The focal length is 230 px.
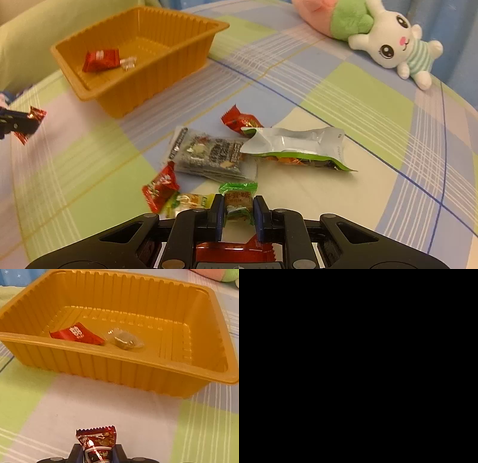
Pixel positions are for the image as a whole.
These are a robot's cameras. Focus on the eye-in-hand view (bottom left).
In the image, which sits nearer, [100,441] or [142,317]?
[100,441]

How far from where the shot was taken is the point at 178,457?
0.20 meters

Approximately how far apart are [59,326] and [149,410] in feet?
0.64

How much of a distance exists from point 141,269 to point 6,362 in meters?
0.42

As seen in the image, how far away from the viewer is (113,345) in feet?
1.00

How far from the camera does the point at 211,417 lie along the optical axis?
0.761ft

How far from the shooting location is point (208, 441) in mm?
210

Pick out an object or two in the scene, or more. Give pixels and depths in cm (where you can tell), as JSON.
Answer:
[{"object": "clear-wrapped sweet", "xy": [124, 340]}, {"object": "dark red candy", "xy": [97, 445], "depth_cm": 14.8}, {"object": "red packet", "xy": [78, 334], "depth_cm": 27.7}, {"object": "orange tray", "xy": [56, 355], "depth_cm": 23.0}]

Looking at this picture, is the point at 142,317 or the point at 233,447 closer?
the point at 233,447

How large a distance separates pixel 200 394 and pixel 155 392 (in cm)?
5.6

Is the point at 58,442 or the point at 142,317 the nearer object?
the point at 58,442

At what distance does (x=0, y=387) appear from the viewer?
245 millimetres

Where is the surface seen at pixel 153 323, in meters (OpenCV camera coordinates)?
(0.054, -0.068, 0.354)

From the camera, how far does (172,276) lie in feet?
1.72

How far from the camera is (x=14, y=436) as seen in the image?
201mm

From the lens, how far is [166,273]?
0.54 m

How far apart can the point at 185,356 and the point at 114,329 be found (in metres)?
0.10

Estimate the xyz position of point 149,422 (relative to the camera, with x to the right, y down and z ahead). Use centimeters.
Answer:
(3.2, 5.7, 22.4)
